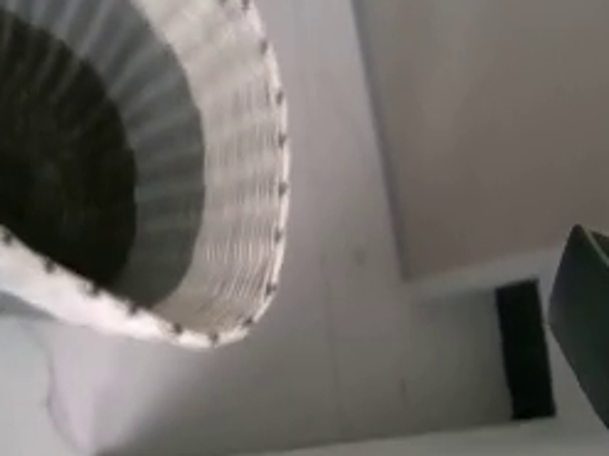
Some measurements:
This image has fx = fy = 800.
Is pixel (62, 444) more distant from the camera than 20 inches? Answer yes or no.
yes
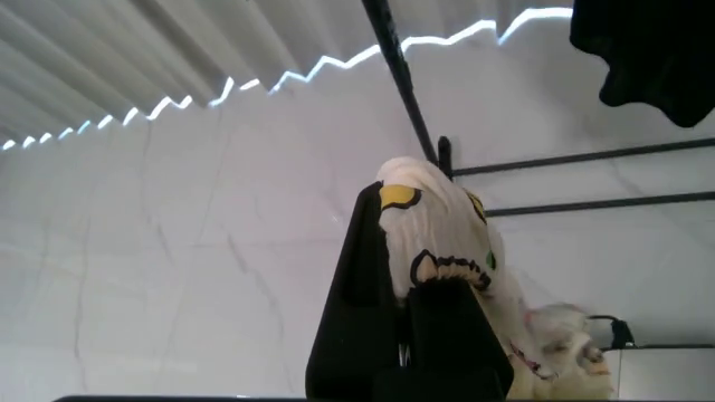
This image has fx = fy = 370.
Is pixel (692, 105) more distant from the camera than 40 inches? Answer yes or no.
no
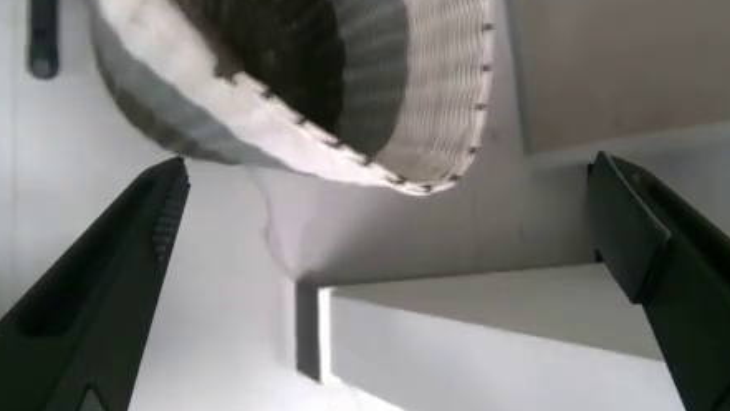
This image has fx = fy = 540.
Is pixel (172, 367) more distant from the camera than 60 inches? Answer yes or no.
no
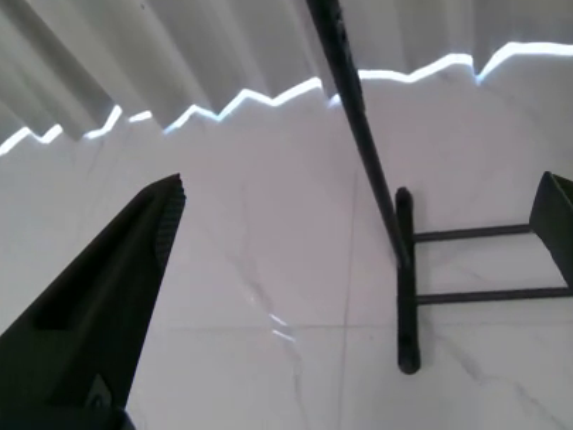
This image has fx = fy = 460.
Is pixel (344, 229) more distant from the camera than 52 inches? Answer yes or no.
no
